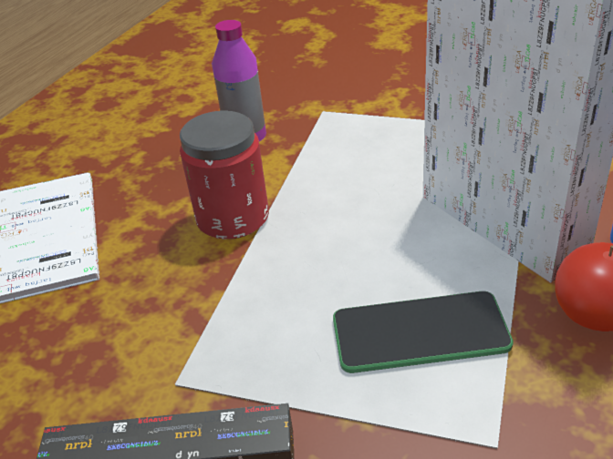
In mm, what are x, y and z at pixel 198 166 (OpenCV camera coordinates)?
(-106, -62, 706)

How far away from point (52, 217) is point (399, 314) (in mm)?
412

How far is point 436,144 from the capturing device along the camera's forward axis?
28.93 inches

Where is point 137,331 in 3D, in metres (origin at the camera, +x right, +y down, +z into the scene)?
(-0.159, 0.095, 0.678)

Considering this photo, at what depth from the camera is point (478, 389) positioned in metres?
0.590

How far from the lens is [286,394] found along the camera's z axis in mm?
603

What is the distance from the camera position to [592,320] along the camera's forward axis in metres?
0.599

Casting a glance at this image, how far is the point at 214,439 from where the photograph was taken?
1.746 feet

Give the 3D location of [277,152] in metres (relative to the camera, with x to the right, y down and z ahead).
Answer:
(-0.036, -0.096, 0.895)

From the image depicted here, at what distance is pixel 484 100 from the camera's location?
64.7 cm

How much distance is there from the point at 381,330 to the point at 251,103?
36.9 cm

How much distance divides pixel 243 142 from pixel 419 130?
28.9 cm

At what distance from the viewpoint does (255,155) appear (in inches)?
28.48

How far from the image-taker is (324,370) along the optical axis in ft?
2.033

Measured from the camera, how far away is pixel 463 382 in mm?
597
